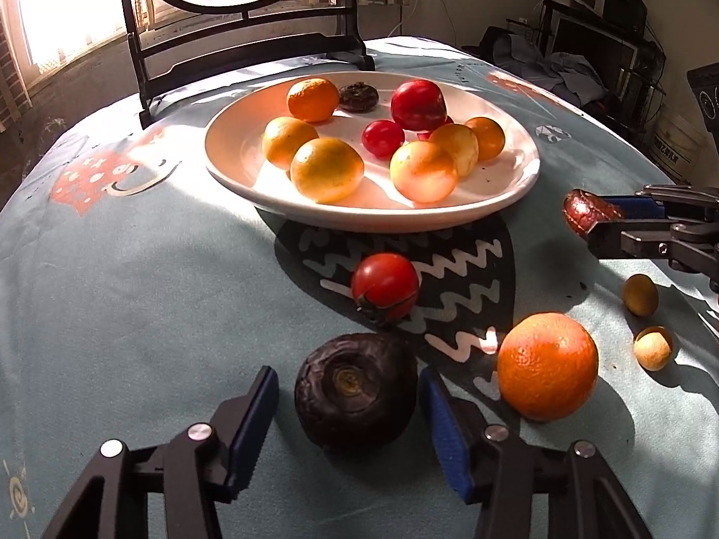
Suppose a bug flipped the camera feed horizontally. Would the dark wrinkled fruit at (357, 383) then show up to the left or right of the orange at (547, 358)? right
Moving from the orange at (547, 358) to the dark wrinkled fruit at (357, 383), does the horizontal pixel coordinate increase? no
